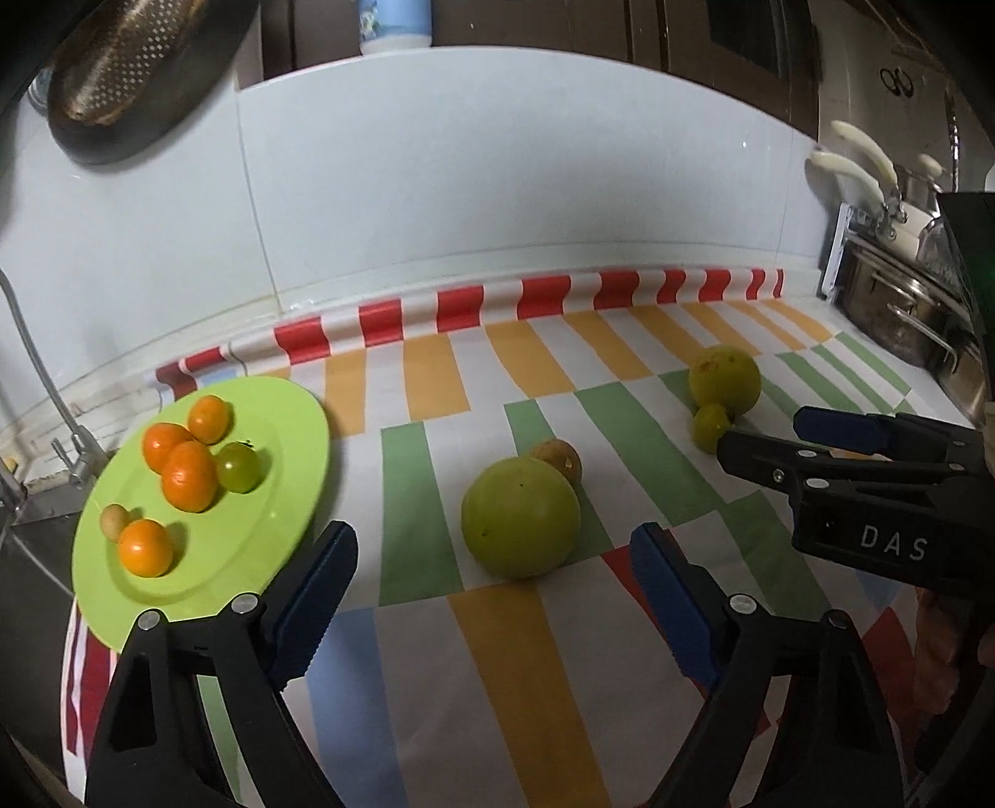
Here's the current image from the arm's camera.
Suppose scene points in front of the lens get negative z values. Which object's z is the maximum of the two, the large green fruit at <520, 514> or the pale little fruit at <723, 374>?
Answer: The large green fruit.
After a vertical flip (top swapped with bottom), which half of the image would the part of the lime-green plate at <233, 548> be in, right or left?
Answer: Left.
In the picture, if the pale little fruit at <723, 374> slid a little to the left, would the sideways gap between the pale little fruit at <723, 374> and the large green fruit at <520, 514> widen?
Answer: No.
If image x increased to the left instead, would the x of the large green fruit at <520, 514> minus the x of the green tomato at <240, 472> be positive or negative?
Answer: Negative.
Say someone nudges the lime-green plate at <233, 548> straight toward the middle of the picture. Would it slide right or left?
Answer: Right.
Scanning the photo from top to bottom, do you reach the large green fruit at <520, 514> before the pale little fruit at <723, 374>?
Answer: No.
